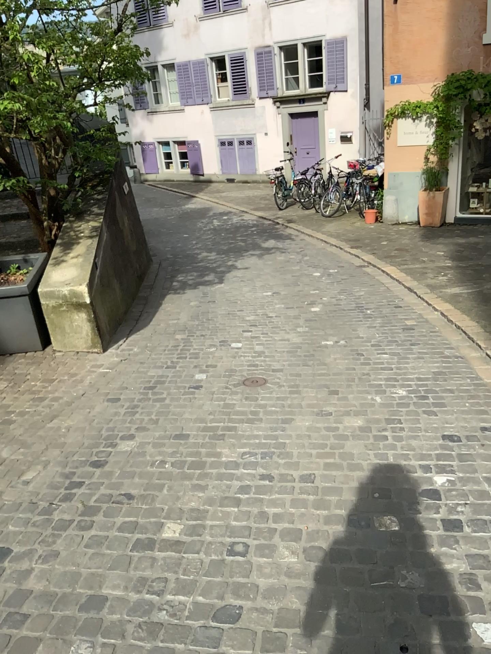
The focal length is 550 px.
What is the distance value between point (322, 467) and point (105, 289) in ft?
9.32

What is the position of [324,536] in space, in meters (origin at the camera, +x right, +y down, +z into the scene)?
(0.33, 0.89, 2.24)

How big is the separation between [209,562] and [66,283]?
2.93 metres

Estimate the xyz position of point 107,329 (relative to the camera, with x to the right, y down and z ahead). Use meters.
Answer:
(-1.18, 0.08, 4.70)

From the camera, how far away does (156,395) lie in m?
3.69

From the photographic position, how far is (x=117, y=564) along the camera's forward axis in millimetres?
2174

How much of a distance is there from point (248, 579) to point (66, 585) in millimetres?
695

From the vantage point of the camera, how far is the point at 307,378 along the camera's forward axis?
383 centimetres

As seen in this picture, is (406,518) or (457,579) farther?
(406,518)

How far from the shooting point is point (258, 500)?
8.22 feet

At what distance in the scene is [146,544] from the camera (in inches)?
89.6

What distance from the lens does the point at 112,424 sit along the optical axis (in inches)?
131

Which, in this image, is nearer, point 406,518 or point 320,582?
point 320,582

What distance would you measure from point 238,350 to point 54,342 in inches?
60.4

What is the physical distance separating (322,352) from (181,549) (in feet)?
7.68

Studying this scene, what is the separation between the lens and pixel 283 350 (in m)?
4.40

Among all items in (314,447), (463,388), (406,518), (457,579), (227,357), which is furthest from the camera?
(227,357)

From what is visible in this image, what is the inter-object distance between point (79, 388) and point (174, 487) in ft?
4.97

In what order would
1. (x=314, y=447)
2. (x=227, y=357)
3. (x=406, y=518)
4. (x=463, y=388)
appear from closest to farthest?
(x=406, y=518) → (x=314, y=447) → (x=463, y=388) → (x=227, y=357)

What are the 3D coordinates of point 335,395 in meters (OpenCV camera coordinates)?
(0.58, 0.49, 3.52)

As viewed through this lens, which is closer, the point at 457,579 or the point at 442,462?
the point at 457,579

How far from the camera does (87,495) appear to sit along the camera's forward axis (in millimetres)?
2637

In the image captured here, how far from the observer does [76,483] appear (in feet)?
9.02
